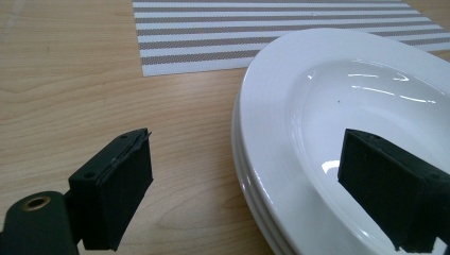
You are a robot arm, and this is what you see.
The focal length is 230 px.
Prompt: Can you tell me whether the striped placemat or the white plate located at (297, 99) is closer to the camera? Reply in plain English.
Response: Of the striped placemat and the white plate located at (297, 99), the camera is closer to the white plate.

